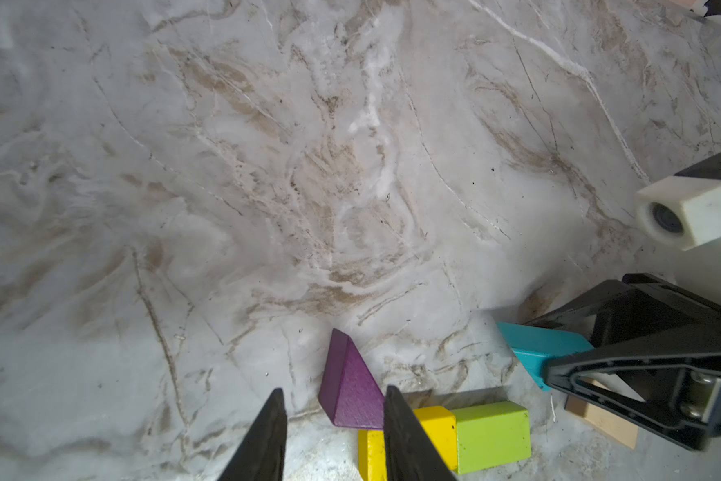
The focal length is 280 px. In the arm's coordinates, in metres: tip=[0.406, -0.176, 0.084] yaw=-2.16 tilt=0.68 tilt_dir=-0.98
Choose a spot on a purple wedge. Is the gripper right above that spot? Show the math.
Purple wedge: at (350, 381)
Going straight down, the gripper lands at: (298, 354)
Gap right in the picture ~ 0.021 m
Gap up in the picture ~ -0.009 m
Picture right, in the arm's axes = (cos(yaw), sin(yaw)) = (cos(-2.16), sin(-2.16)) = (-0.556, -0.831)
Picture up, in the arm's axes = (-sin(yaw), cos(yaw)) = (0.831, -0.556)
Move = gap right * picture right + gap up * picture up = 0.021 * (-0.556, -0.831) + (-0.009) * (0.831, -0.556) = (-0.019, -0.012) m
Goal = tip + move = (0.406, -0.176) + (-0.019, -0.012) = (0.387, -0.188) m
Distance to move = sqrt((-0.019)**2 + (-0.012)**2) = 0.022 m
Lined up (within 0.02 m)? 0.022 >= 0.02, so no
